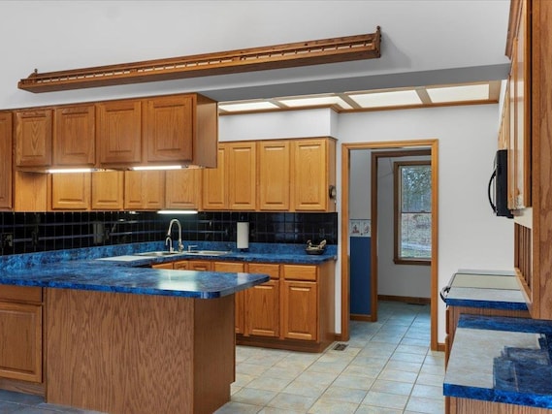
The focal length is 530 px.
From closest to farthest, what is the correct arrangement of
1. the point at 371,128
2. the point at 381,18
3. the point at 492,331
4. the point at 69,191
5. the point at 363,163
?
the point at 492,331
the point at 381,18
the point at 69,191
the point at 371,128
the point at 363,163

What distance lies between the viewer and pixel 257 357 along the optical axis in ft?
16.2

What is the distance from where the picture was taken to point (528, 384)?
61.4 inches

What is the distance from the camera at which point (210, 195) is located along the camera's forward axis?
575cm

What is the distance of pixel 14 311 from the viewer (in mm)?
3801

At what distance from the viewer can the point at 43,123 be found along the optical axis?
3768 mm

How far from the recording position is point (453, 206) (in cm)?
514

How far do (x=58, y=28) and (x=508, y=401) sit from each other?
351 centimetres

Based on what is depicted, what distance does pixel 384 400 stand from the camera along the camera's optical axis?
12.4 feet

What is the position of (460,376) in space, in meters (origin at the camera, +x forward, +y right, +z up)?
(1.64, 0.57, -0.52)

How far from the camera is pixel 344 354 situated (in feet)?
16.6

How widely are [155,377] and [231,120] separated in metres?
3.09

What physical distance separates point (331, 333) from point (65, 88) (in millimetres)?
3435

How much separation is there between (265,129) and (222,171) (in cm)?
64

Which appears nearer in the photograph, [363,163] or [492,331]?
[492,331]

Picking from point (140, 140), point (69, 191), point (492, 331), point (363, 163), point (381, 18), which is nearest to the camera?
point (492, 331)

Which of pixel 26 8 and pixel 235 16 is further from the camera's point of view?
pixel 26 8

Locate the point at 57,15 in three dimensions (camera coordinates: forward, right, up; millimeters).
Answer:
(3615, -1493, 1313)

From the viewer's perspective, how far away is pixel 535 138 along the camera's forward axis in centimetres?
151

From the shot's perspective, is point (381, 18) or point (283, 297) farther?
point (283, 297)

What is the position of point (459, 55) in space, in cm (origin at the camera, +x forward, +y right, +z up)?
(268, 92, 76)

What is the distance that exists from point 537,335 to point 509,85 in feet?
3.63

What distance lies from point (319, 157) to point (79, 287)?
278 cm
